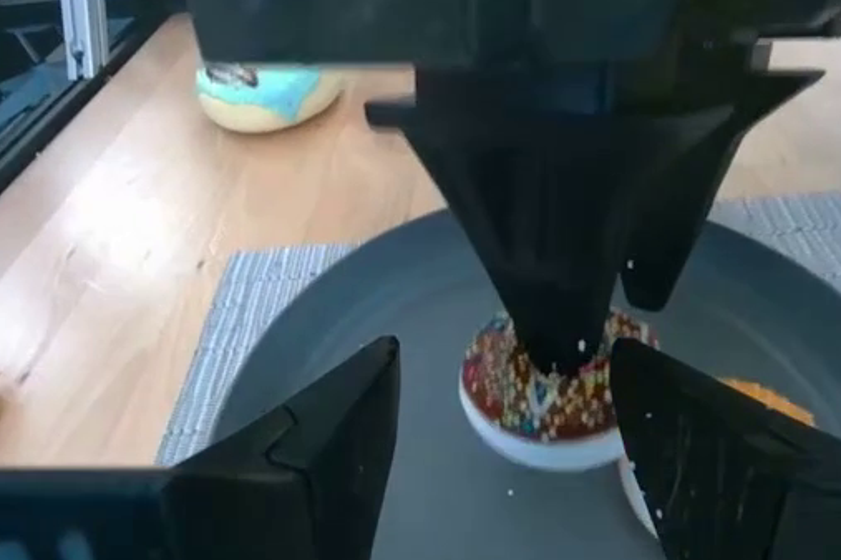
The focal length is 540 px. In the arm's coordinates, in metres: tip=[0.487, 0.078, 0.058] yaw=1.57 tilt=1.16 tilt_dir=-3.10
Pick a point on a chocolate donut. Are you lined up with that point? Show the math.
Chocolate donut: pixel (543, 395)
Going straight down, the gripper lands at: (505, 381)
Offset right in the picture: about 0.008 m
Offset up in the picture: about 0.005 m (as if seen from straight overhead; perspective puts the point's pixel below the landing spot)
Picture right, in the arm's axes = (cos(yaw), sin(yaw)) = (cos(1.57), sin(1.57)) = (0.001, 1.000)
Picture up, in the arm's axes = (-sin(yaw), cos(yaw)) = (-1.000, 0.001)
Move = offset right * picture right + offset up * picture up = 0.008 * (0.001, 1.000) + 0.005 * (-1.000, 0.001) = (-0.005, 0.008) m
Target = tip + move = (0.487, 0.078) + (-0.005, 0.008) = (0.482, 0.086) m
Length of the move = sqrt((-0.005)^2 + 0.008^2) = 0.009 m
Lined up (within 0.02 m)? 0.009 < 0.02, so yes
